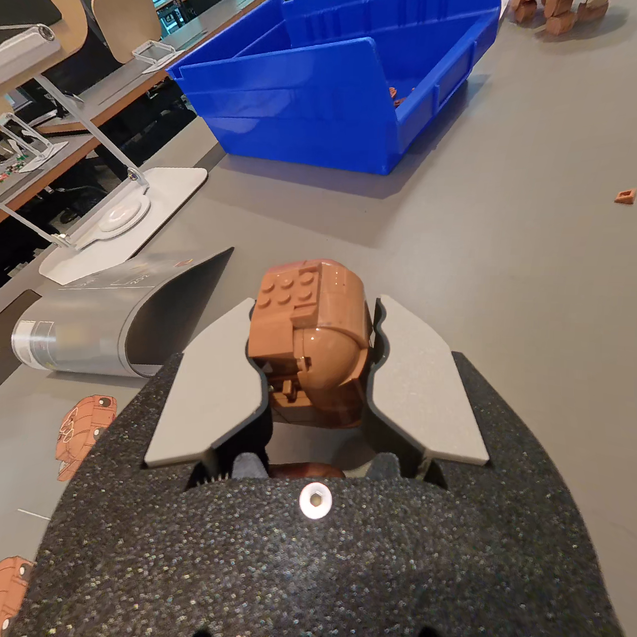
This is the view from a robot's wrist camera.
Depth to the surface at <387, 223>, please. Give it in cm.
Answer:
Somewhere near 22.6 centimetres.
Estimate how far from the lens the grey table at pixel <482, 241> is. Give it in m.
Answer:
I'd estimate 0.190 metres.
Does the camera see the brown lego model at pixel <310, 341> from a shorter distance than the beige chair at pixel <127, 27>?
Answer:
yes
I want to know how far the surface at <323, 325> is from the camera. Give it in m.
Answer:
Approximately 0.088 metres.
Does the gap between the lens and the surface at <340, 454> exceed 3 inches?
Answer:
yes
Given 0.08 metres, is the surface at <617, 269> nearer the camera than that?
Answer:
no
